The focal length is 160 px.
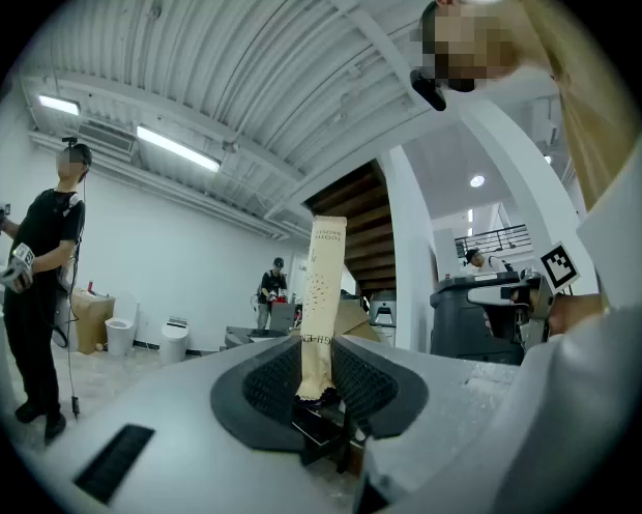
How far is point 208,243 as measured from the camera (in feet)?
8.319

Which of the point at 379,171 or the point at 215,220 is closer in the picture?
the point at 379,171

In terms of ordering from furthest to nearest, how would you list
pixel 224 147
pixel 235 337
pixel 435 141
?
pixel 435 141, pixel 224 147, pixel 235 337

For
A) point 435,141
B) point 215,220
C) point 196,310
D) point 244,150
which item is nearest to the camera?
point 244,150

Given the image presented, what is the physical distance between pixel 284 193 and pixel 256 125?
1.243 meters

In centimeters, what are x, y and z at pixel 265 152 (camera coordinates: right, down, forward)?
(-71.8, -135.7, 174.5)

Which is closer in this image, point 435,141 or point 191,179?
point 435,141

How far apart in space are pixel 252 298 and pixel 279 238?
145.1cm

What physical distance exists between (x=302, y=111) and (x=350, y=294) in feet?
8.024

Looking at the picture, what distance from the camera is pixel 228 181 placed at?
233.7 centimetres

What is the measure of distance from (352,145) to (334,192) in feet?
2.777

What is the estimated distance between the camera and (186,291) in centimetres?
213.7

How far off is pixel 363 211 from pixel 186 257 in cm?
307.5

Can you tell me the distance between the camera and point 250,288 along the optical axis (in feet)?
9.832

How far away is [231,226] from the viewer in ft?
9.514

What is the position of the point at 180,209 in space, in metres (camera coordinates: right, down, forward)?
(-2.547, -0.856, 2.200)

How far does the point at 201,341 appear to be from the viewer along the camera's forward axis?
6.979ft

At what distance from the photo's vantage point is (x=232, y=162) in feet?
6.370

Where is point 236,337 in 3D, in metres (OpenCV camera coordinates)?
(-0.590, 0.565, 0.947)

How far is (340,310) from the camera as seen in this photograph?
48.28 inches

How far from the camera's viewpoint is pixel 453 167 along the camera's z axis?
212.9 centimetres

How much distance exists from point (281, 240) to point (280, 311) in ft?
7.468

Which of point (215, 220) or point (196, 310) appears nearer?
point (196, 310)
